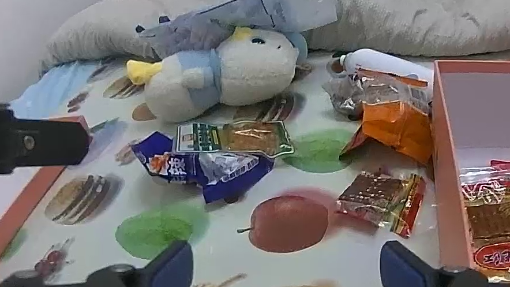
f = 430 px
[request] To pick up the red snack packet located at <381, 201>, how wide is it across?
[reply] 8.0 cm.
